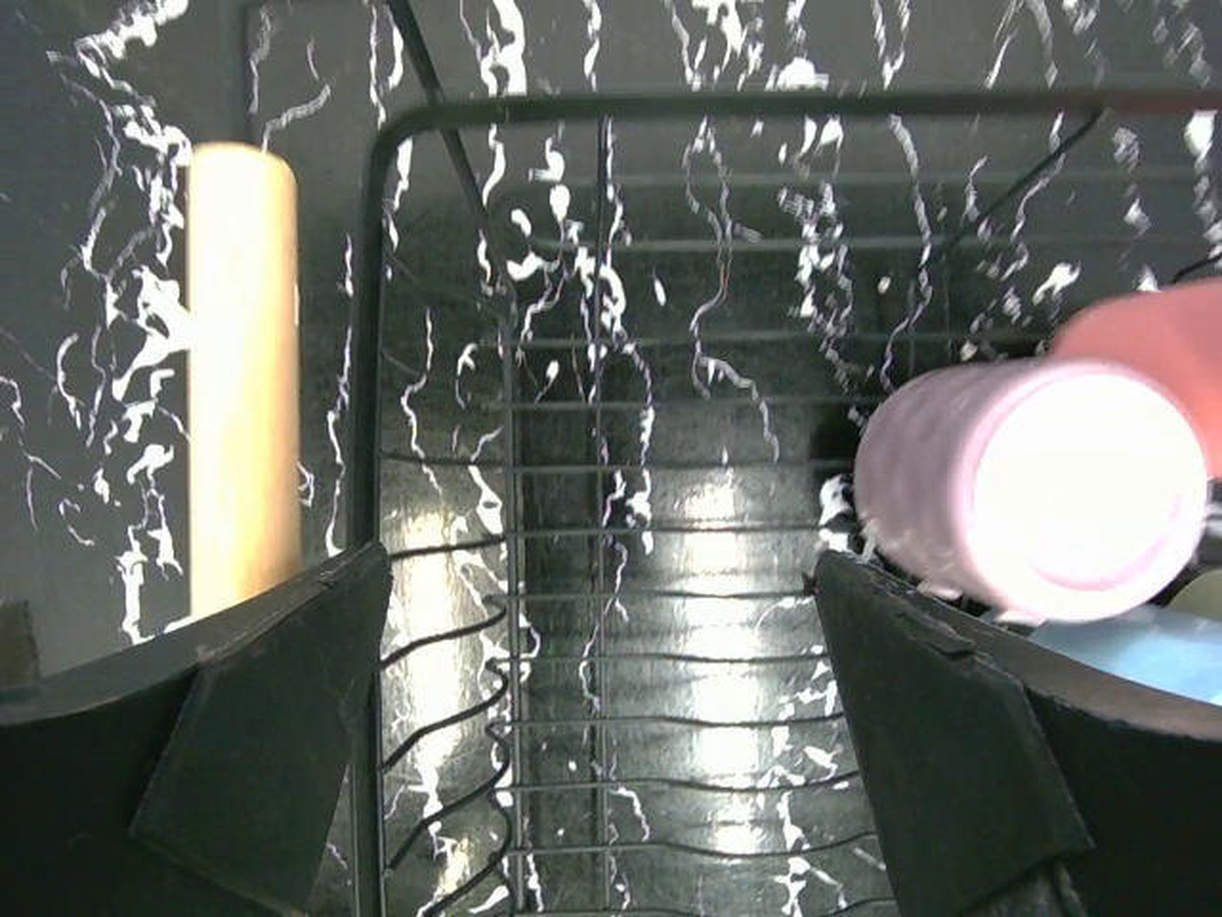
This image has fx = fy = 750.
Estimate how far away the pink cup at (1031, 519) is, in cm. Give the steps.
Actual span: about 8.3 cm
Endpoints: (1031, 360), (1031, 623)
Apparent span = 623 - 360 = 263 px
Distance from the camera = focal length * actual span / apparent span = 750 * 8.3 / 263 = 23.7 cm
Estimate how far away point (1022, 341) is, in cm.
33.7
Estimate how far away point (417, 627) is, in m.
0.327
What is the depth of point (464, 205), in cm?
33.1
